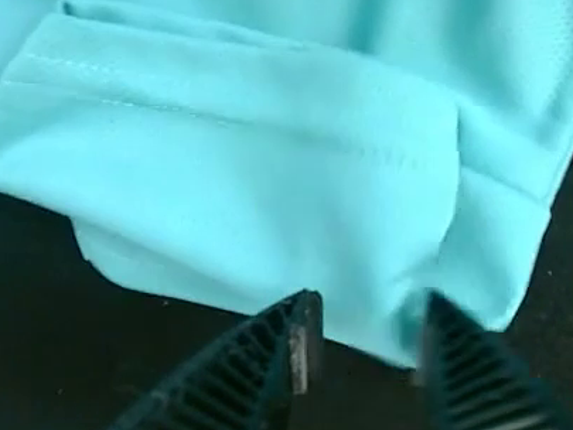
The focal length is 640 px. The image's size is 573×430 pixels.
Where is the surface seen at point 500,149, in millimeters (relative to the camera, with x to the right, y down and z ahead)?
(46, -14, 135)

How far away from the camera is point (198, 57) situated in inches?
5.64

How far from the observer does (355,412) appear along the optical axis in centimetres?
19.6

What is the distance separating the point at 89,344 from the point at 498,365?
13.5 centimetres

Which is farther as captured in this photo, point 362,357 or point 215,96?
point 362,357

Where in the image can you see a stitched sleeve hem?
[236,113]

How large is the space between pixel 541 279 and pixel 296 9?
0.094 metres

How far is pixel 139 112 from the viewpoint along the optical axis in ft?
0.486

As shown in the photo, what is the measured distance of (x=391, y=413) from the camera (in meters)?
0.195

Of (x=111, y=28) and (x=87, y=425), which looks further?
(x=87, y=425)

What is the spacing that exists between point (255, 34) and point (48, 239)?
0.085 m

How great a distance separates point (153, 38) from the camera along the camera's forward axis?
0.144 meters

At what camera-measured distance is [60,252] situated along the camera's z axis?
0.185 m

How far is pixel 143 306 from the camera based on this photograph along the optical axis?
0.189 metres

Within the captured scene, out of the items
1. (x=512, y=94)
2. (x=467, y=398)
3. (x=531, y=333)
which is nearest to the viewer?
(x=467, y=398)

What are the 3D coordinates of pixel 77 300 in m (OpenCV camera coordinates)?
(-0.059, 0.025, 0.192)

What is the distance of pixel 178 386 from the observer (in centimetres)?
10.3

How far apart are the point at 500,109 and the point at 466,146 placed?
1.1 cm
